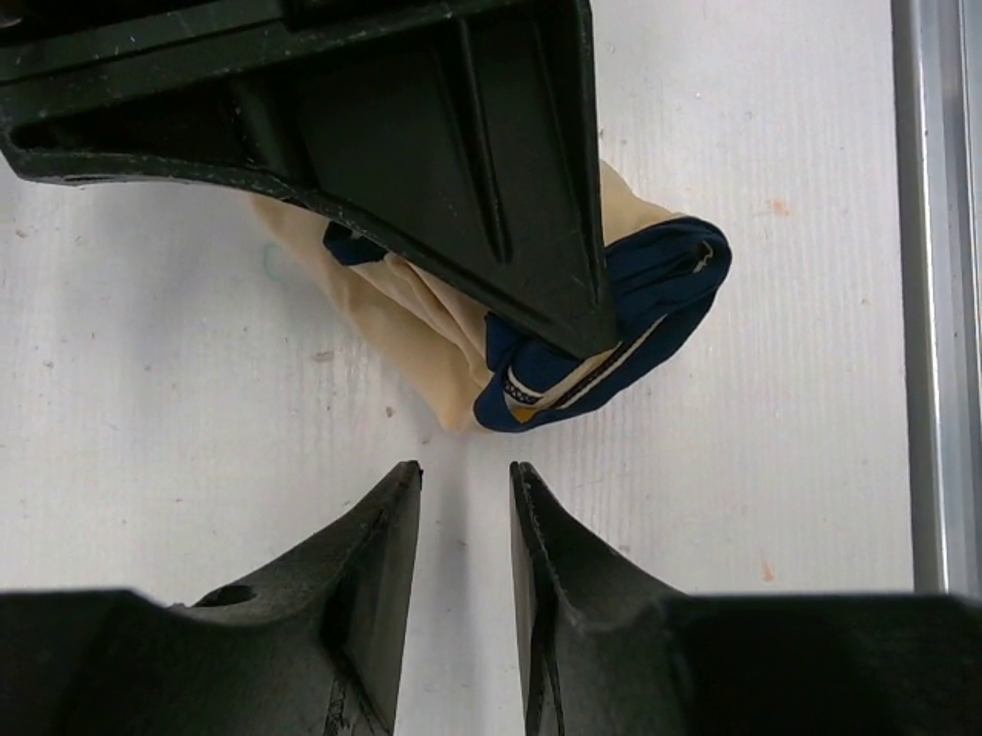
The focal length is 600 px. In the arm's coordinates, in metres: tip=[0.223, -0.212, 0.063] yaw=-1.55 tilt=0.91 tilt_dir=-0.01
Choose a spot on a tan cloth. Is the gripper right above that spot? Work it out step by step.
Tan cloth: pixel (418, 321)
Where the gripper would land: (468, 456)
Offset right in the picture: about -0.015 m
Offset up in the picture: about 0.041 m
Picture right, in the arm's axes = (cos(yaw), sin(yaw)) = (cos(-1.55), sin(-1.55)) = (0.021, -1.000)
Picture up, in the arm's axes = (-sin(yaw), cos(yaw)) = (1.000, 0.021)
Move = offset right * picture right + offset up * picture up = -0.015 * (0.021, -1.000) + 0.041 * (1.000, 0.021) = (0.041, 0.016) m
New position = tip + move = (0.223, -0.212) + (0.041, 0.016) = (0.264, -0.196) m
Distance to move = sqrt(0.041^2 + 0.016^2) = 0.044 m
Lined up (within 0.02 m)? 0.044 >= 0.02, so no
